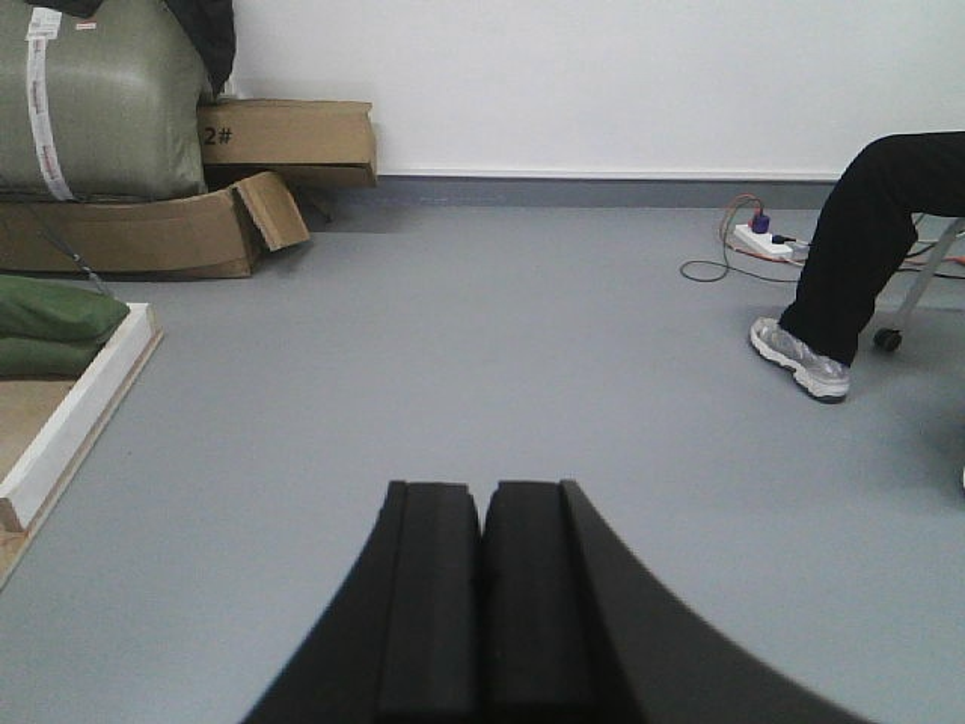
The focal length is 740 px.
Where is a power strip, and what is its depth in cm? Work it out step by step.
Position in the image: (759, 242)
Endpoints: (734, 233), (791, 253)
Size in the image = √((791 − 734)² + (253 − 233)²) = 60 px
True size ≈ 18.7 cm
Distance from the camera = focal length × true size ÷ size in the image = 740 × 18.7 ÷ 60 = 230.6 cm
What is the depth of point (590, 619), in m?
0.094
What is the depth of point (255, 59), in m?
2.377
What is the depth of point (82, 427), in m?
1.491
